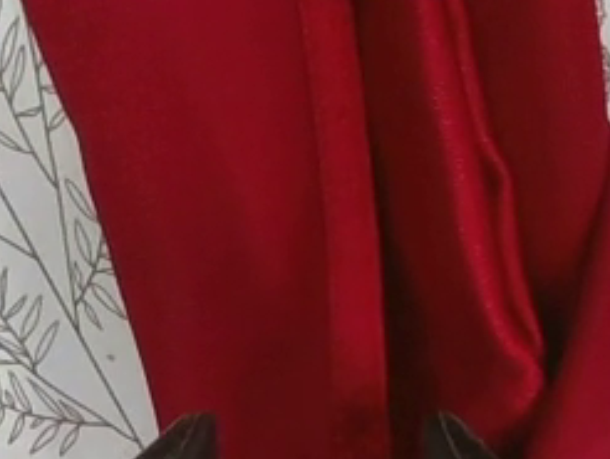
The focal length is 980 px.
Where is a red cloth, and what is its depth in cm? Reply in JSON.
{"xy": [316, 28], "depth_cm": 15.2}
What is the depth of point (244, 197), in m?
0.16
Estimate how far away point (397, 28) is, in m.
0.15
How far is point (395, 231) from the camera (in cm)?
15.8
